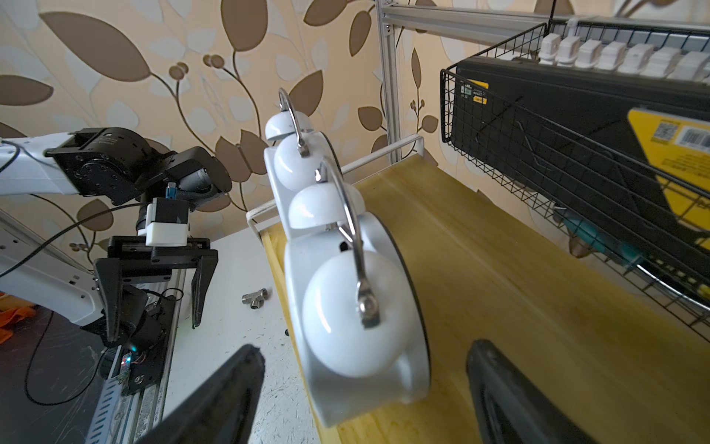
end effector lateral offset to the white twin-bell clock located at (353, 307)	Left by 0.3 centimeters
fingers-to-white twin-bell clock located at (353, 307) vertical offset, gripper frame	Up by 2.6 centimeters
